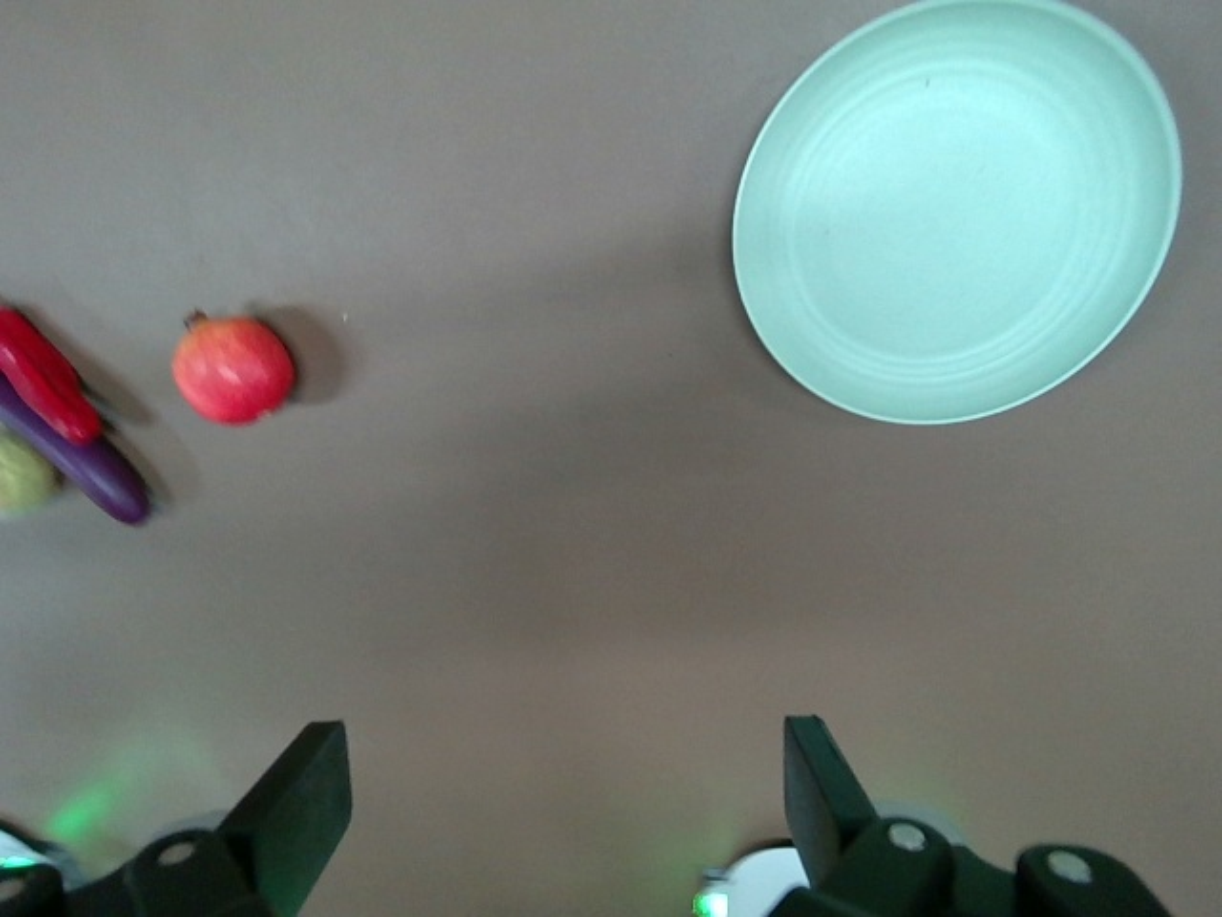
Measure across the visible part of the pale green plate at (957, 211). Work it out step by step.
Physical size ≈ 23.0 cm
Edges: (736, 212), (1177, 212)
Size in the image = 1177 - 736 = 441 px
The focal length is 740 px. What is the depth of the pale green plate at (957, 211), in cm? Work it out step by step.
Depth = focal length · physical size / size in the image = 740 · 23.0 / 441 = 38.6 cm
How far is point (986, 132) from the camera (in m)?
0.401
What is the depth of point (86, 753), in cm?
86.0
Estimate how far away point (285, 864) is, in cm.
11.9
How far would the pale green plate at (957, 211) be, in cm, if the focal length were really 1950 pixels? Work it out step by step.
Depth = focal length · physical size / size in the image = 1950 · 23.0 / 441 = 101.7 cm
